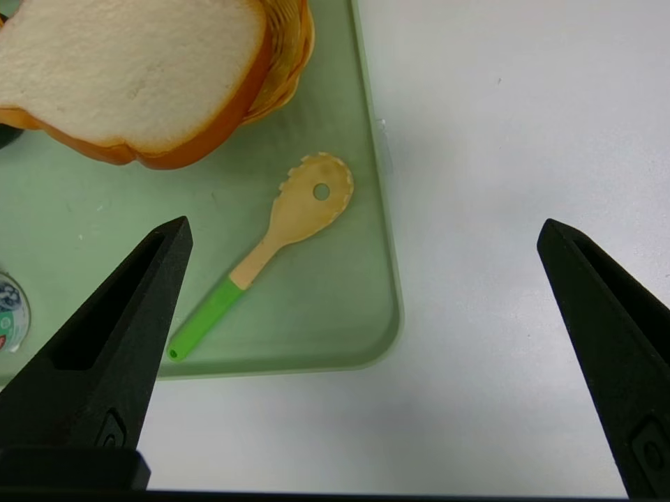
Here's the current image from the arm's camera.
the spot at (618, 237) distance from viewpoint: 23.7 centimetres.
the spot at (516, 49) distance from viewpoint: 23.4 centimetres.
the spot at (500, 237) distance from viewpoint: 25.0 centimetres.
